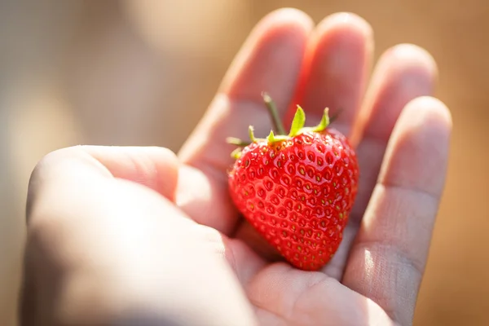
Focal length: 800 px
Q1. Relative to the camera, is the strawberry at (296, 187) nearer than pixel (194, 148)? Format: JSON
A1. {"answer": true}

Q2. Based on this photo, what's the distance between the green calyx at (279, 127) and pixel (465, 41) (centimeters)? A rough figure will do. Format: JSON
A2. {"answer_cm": 10}

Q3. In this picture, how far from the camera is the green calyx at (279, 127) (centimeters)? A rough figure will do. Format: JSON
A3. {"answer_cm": 19}

